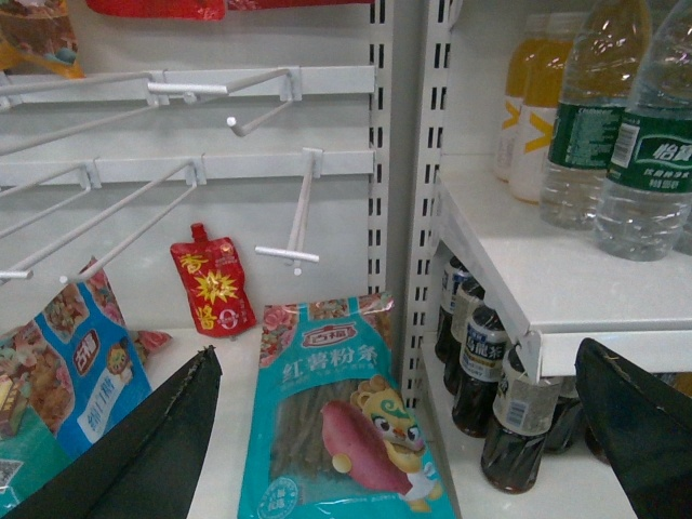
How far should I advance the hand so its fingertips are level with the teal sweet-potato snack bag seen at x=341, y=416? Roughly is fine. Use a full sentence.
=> Moving straight along its axis, the tool tip reaches the level of the teal sweet-potato snack bag seen at x=341, y=416 after 25 cm.
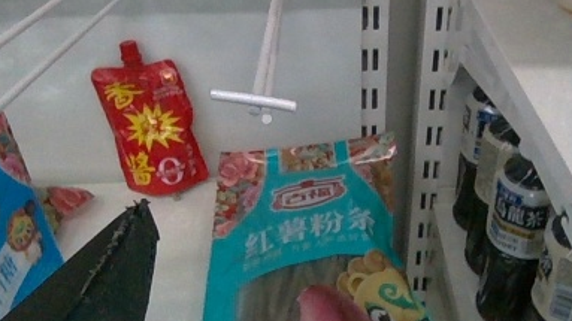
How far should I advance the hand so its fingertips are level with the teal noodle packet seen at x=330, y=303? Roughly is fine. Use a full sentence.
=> Moving straight along its axis, the tool tip reaches the level of the teal noodle packet seen at x=330, y=303 after 25 cm.
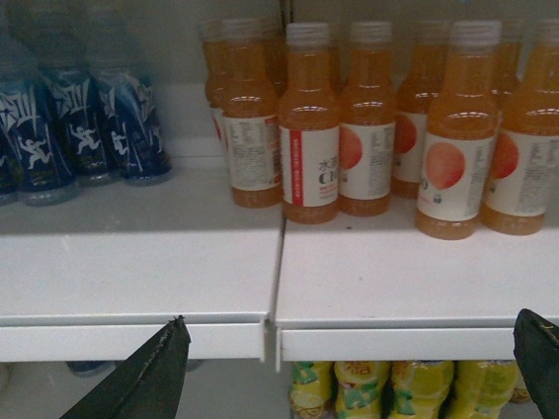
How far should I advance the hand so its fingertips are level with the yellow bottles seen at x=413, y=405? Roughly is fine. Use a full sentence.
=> Moving straight along its axis, the tool tip reaches the level of the yellow bottles seen at x=413, y=405 after 22 cm.
